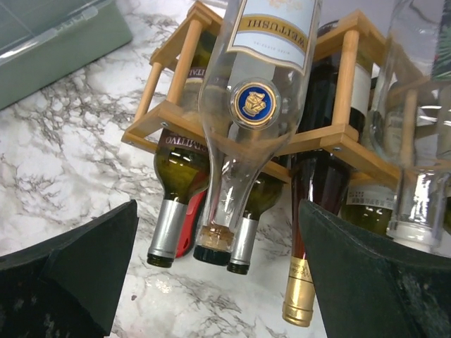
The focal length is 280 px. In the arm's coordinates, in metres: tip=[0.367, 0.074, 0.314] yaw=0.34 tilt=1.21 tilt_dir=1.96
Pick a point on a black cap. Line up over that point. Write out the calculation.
Black cap: pixel (216, 257)
Going straight down, the gripper lands at: (233, 225)
Offset right in the image ≈ -0.011 m
Offset up in the image ≈ -0.024 m
Image right, in the arm's axes = (cos(yaw), sin(yaw)) = (cos(0.34), sin(0.34)) = (0.943, 0.333)
Image up, in the arm's axes = (-sin(yaw), cos(yaw)) = (-0.333, 0.943)
Move = offset right * image right + offset up * image up = -0.011 * (0.943, 0.333) + (-0.024) * (-0.333, 0.943) = (-0.002, -0.026) m
Target = tip + move = (0.367, 0.074) + (-0.002, -0.026) = (0.365, 0.048) m
Length of the move = sqrt((-0.002)^2 + (-0.026)^2) = 0.026 m
Lined up before moving (within 0.02 m)? 0.026 >= 0.02, so no
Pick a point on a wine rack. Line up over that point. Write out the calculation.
Wine rack: pixel (356, 34)
Going straight down, the gripper lands at: (233, 225)
Offset right in the image ≈ 0.112 m
Offset up in the image ≈ 0.159 m
Image right, in the arm's axes = (cos(yaw), sin(yaw)) = (cos(0.34), sin(0.34)) = (0.943, 0.333)
Image up, in the arm's axes = (-sin(yaw), cos(yaw)) = (-0.333, 0.943)
Move = offset right * image right + offset up * image up = 0.112 * (0.943, 0.333) + 0.159 * (-0.333, 0.943) = (0.053, 0.187) m
Target = tip + move = (0.367, 0.074) + (0.053, 0.187) = (0.420, 0.261) m
Length of the move = sqrt(0.053^2 + 0.187^2) = 0.194 m
Lined up before moving (within 0.02 m)? 0.194 >= 0.02, so no
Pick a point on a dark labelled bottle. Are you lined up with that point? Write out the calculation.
Dark labelled bottle: pixel (265, 193)
Going straight down, the gripper lands at: (233, 225)
Offset right in the image ≈ 0.024 m
Offset up in the image ≈ 0.057 m
Image right, in the arm's axes = (cos(yaw), sin(yaw)) = (cos(0.34), sin(0.34)) = (0.943, 0.333)
Image up, in the arm's axes = (-sin(yaw), cos(yaw)) = (-0.333, 0.943)
Move = offset right * image right + offset up * image up = 0.024 * (0.943, 0.333) + 0.057 * (-0.333, 0.943) = (0.004, 0.062) m
Target = tip + move = (0.367, 0.074) + (0.004, 0.062) = (0.371, 0.136) m
Length of the move = sqrt(0.004^2 + 0.062^2) = 0.062 m
Lined up (within 0.02 m)? 0.062 >= 0.02, so no
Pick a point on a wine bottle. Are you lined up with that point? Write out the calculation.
Wine bottle: pixel (252, 98)
Going straight down, the gripper lands at: (233, 225)
Offset right in the image ≈ 0.021 m
Offset up in the image ≈ 0.083 m
Image right, in the arm's axes = (cos(yaw), sin(yaw)) = (cos(0.34), sin(0.34)) = (0.943, 0.333)
Image up, in the arm's axes = (-sin(yaw), cos(yaw)) = (-0.333, 0.943)
Move = offset right * image right + offset up * image up = 0.021 * (0.943, 0.333) + 0.083 * (-0.333, 0.943) = (-0.008, 0.085) m
Target = tip + move = (0.367, 0.074) + (-0.008, 0.085) = (0.359, 0.159) m
Length of the move = sqrt((-0.008)^2 + 0.085^2) = 0.085 m
Lined up (within 0.02 m)? 0.085 >= 0.02, so no
